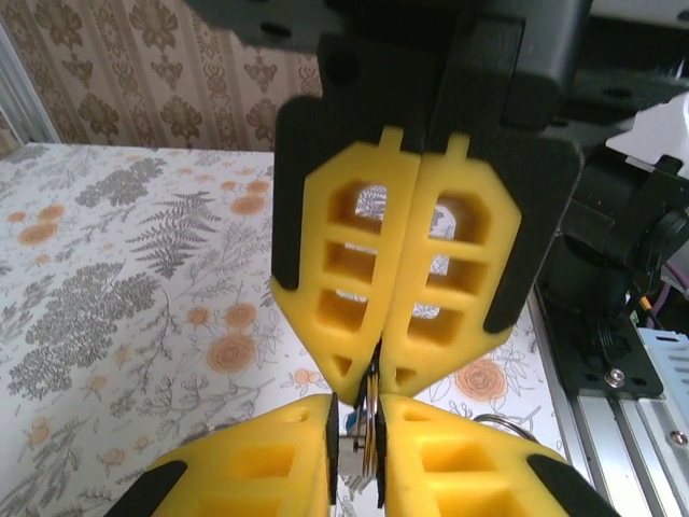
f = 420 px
[INFO] depth separation the spot at x=453, y=380 to the spot at x=148, y=189: 21.7 cm.
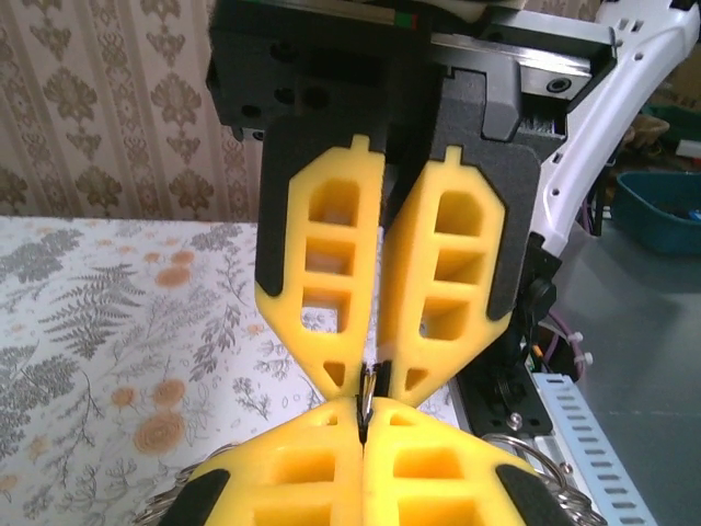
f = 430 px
[INFO] depth separation the spot at x=37, y=22 to the spot at x=92, y=164: 10.8 cm.
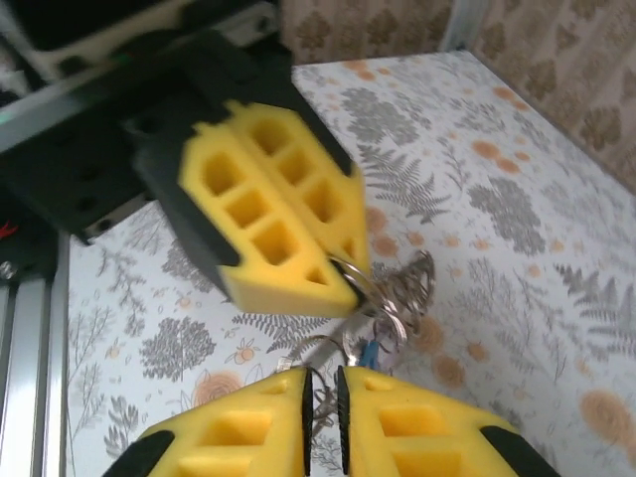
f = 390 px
[INFO] depth separation the spot at x=182, y=132 to the spot at x=591, y=72: 49.0 cm.
